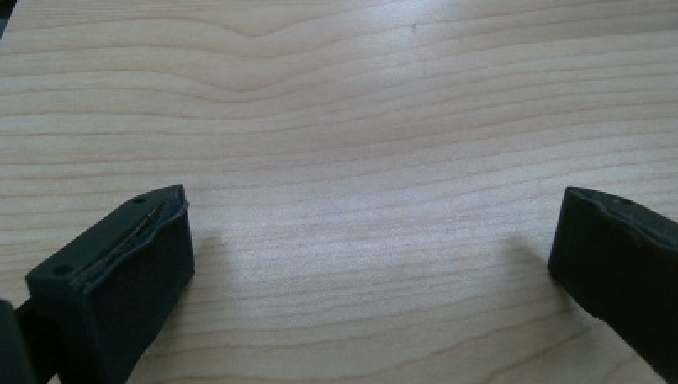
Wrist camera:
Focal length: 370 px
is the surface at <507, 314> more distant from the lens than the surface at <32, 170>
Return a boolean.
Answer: False
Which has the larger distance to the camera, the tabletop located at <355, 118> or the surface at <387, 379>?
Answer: tabletop located at <355, 118>
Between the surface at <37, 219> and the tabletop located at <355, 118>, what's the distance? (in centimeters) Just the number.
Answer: 12.7
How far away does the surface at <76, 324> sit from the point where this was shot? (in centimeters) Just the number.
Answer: 5.8
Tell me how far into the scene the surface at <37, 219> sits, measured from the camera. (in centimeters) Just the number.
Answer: 13.2
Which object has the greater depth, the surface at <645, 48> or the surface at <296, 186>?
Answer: surface at <645, 48>
